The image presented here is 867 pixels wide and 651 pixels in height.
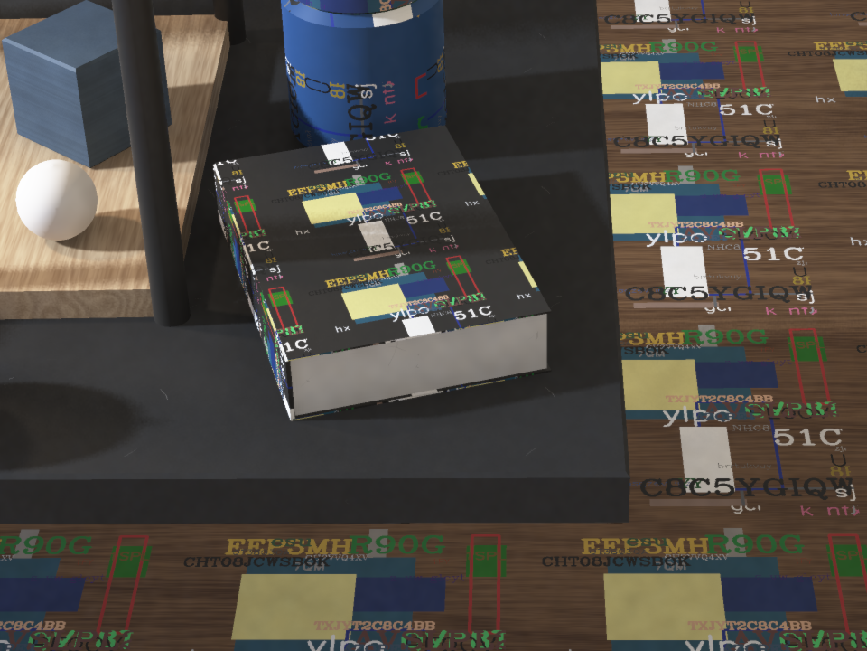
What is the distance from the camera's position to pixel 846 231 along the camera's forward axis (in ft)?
7.749

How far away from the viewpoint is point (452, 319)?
0.954m

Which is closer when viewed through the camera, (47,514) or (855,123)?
(47,514)

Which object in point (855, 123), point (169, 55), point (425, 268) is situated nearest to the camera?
point (425, 268)

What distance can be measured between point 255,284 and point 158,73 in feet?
0.378

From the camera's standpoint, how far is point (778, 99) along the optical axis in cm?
262.1

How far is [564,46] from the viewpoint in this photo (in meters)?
1.252

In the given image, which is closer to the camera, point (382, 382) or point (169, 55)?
point (382, 382)

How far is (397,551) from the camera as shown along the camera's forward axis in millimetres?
1929

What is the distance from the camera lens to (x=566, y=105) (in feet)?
3.909

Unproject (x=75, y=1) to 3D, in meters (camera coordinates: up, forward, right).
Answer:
(0.210, 1.325, -0.232)

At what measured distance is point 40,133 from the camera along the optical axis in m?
1.131

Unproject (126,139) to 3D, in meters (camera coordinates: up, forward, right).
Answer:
(0.102, 1.127, -0.169)

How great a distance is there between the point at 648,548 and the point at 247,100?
851 millimetres

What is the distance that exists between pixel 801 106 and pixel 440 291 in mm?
1717

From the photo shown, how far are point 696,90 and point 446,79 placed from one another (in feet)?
4.828

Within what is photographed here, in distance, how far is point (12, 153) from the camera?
1.132 metres
